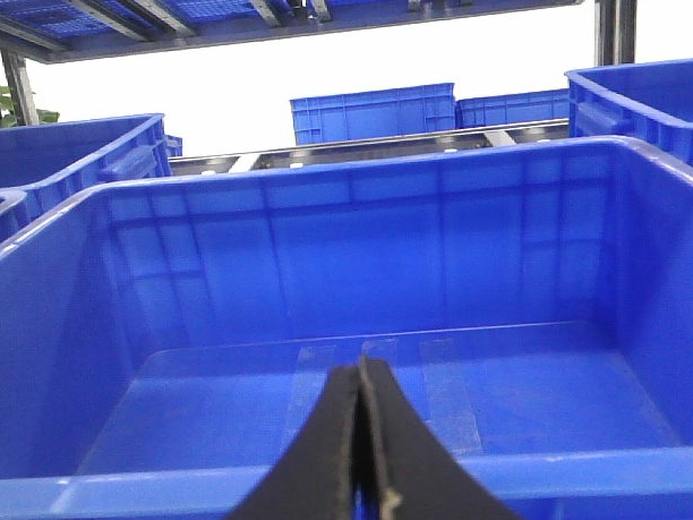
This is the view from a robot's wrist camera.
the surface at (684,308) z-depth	341 millimetres.
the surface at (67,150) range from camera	786 millimetres.
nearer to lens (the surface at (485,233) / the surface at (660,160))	The surface at (660,160).
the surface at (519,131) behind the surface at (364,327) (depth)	596 millimetres.
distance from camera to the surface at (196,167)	1134 millimetres.
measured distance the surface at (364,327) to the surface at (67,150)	544 millimetres.
